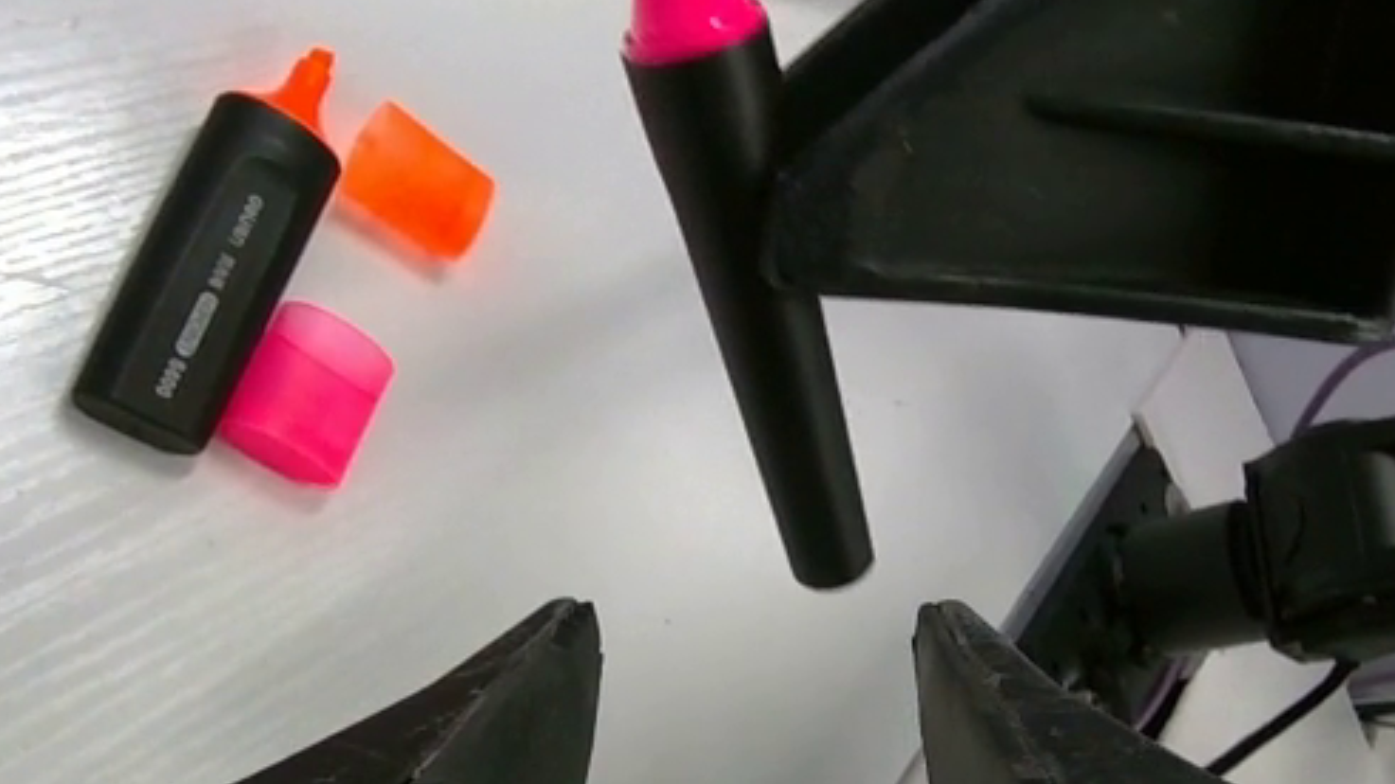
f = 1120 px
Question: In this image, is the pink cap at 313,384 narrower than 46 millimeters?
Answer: Yes.

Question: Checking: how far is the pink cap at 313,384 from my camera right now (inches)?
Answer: About 8.8 inches.

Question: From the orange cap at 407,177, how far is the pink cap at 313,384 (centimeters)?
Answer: Looks like 6.0 centimeters.

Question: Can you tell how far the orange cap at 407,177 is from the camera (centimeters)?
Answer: The orange cap at 407,177 sits about 25.4 centimeters away.

